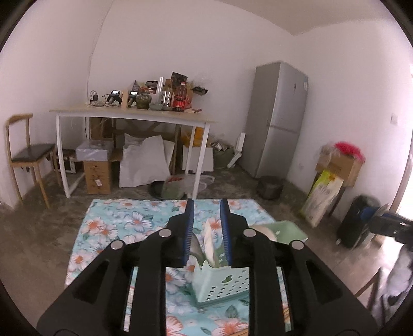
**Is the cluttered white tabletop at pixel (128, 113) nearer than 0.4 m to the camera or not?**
No.

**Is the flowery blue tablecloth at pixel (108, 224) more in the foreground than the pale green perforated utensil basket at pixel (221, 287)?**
No.

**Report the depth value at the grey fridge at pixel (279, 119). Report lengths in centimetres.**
Roughly 187.3 cm from the viewpoint.

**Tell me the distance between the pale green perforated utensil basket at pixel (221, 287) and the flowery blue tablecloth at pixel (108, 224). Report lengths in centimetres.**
Somewhere around 30.6 cm.

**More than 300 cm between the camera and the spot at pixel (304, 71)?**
No.

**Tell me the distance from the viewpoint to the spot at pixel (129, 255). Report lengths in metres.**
Somewhere near 0.063 m.

